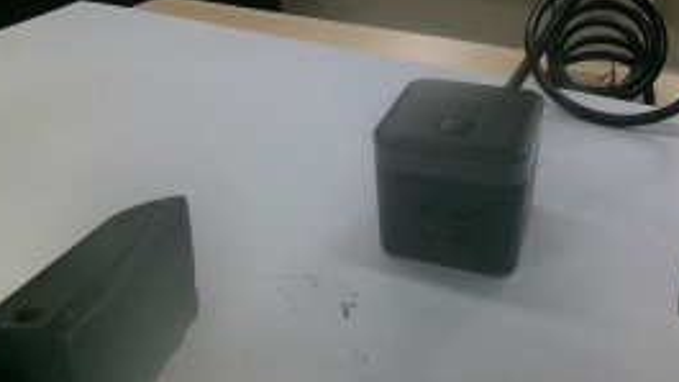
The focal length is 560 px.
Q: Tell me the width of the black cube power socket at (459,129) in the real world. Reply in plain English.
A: That'd be about 2.2 in.
